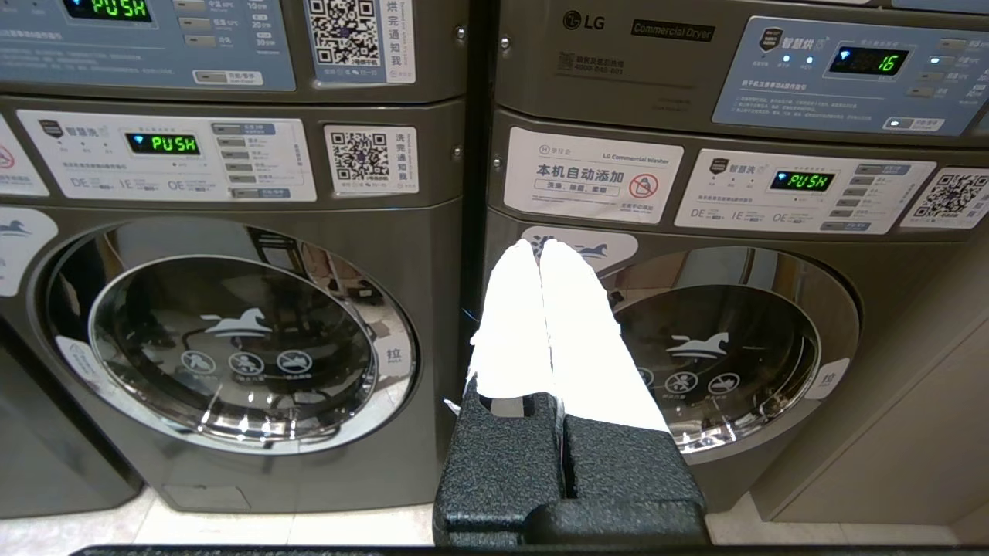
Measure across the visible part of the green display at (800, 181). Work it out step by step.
Actual span ≈ 7.0 cm
Edges: (774, 180), (831, 183)
Span in the image = sqrt((831 - 774)^2 + (183 - 180)^2) = 57 px
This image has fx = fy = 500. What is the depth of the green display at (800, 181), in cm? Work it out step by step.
Depth = focal length * actual span / span in the image = 500 * 7.0 / 57 = 61.4 cm
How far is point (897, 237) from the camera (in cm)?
65.5
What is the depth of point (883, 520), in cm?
131.7
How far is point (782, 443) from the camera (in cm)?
100.6
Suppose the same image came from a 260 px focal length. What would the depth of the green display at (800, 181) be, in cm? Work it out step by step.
Depth = focal length * actual span / span in the image = 260 * 7.0 / 57 = 31.9 cm
